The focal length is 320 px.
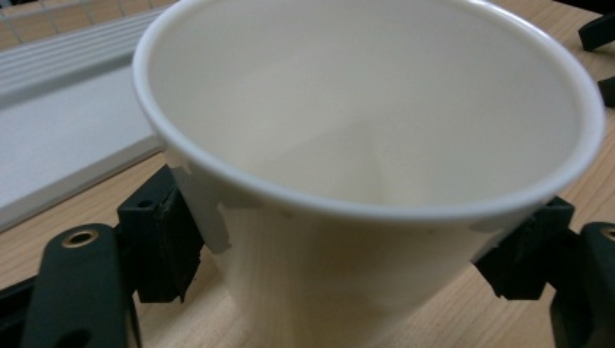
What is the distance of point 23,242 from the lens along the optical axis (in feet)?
0.45

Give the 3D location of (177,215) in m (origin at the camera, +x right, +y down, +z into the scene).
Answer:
(-0.031, 0.010, 0.076)

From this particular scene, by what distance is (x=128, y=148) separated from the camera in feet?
0.54

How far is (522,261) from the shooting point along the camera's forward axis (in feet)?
0.25

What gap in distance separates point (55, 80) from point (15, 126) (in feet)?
0.15

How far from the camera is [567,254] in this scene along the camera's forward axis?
0.07 metres

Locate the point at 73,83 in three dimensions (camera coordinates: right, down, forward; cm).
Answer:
(-15.1, -5.8, 20.1)

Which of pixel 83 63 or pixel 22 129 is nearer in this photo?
pixel 22 129

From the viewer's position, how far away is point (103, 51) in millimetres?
229

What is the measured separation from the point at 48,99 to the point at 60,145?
48 millimetres

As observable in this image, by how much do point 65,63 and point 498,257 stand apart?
27.4 centimetres

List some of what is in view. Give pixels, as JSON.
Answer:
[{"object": "white paper cup", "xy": [363, 145]}]

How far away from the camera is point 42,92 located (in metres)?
0.19

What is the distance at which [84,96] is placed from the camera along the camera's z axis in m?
0.19

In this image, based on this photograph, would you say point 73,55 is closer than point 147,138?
No

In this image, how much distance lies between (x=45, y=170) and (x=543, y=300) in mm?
238

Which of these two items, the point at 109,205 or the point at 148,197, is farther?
the point at 109,205

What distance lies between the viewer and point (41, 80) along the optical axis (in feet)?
0.66
